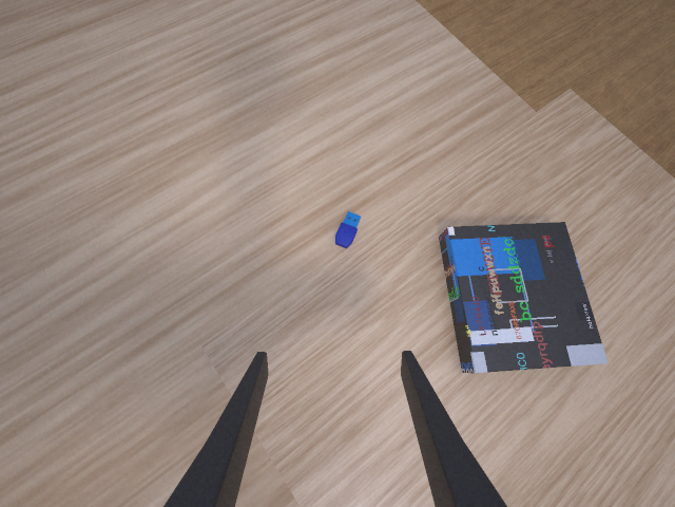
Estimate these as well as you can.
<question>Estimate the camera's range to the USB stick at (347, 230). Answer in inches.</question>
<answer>11.0 in</answer>
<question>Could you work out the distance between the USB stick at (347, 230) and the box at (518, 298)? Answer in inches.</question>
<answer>5.5 in</answer>
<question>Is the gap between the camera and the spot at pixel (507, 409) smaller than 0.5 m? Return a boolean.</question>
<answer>true</answer>
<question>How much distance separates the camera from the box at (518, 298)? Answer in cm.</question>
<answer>25.2 cm</answer>
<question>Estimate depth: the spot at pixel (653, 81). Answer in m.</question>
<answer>1.599 m</answer>
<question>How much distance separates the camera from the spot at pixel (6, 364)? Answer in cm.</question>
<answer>24.2 cm</answer>
